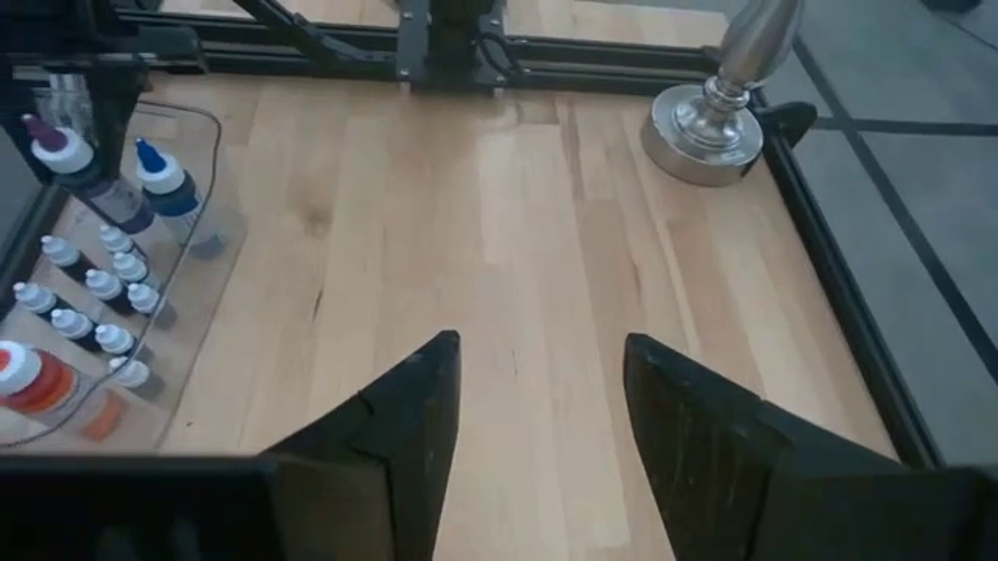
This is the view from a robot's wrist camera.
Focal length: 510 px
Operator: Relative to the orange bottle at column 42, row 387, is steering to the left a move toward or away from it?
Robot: toward
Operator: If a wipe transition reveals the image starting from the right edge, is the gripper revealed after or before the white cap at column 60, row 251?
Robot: before
